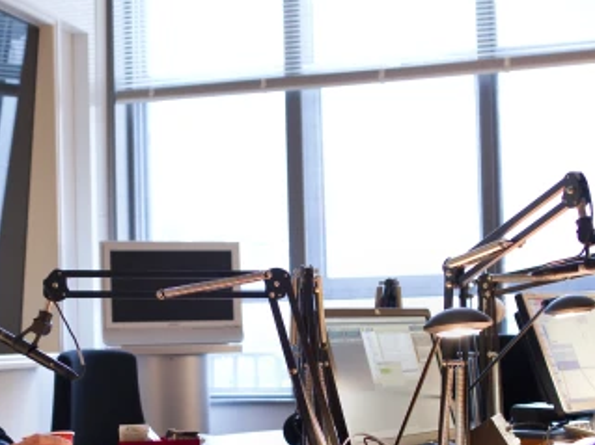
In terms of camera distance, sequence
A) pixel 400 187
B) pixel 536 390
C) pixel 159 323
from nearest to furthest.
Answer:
1. pixel 536 390
2. pixel 159 323
3. pixel 400 187

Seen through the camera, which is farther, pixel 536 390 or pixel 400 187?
pixel 400 187

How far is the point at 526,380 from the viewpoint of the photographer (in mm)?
2994

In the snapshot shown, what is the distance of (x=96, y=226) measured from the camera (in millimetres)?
4735

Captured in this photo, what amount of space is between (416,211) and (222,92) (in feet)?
3.26

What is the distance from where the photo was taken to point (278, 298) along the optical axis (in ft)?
6.34

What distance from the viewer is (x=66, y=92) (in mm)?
4622

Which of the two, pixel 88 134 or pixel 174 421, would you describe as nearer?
pixel 174 421

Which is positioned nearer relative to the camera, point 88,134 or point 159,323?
point 159,323

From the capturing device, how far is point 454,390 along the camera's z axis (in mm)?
1999

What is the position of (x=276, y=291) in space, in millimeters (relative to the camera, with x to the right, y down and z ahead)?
(-36, 122, 1913)

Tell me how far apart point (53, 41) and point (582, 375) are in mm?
2642

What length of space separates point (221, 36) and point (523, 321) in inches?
95.6

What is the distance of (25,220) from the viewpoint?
175 inches

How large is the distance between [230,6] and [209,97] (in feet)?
1.31

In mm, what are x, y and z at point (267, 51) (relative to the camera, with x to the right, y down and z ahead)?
(-129, -731, 4771)

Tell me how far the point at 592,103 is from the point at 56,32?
2.18 m

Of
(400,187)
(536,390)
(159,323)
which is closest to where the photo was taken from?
(536,390)

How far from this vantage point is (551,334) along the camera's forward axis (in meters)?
2.86

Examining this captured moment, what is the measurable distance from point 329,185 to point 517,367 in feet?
6.08

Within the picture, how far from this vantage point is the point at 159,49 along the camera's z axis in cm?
490

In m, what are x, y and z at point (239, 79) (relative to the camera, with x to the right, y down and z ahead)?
(-0.25, -0.61, 4.77)

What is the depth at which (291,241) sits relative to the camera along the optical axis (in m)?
4.67
